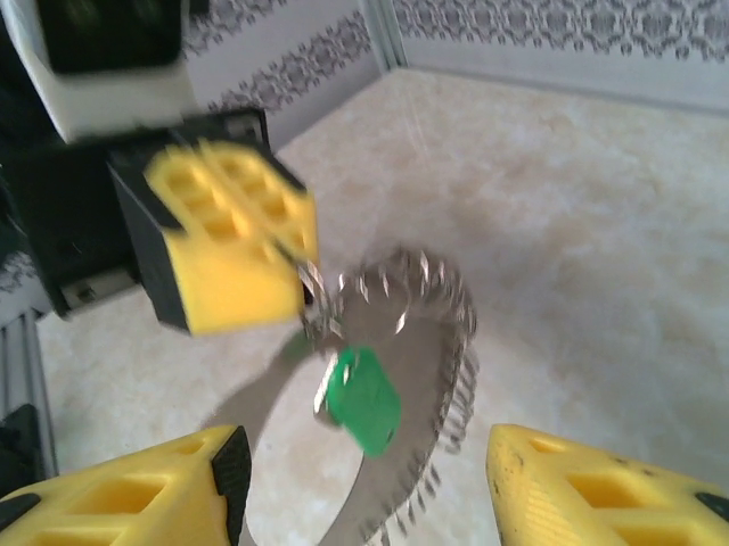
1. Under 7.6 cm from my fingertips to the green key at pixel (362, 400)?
yes
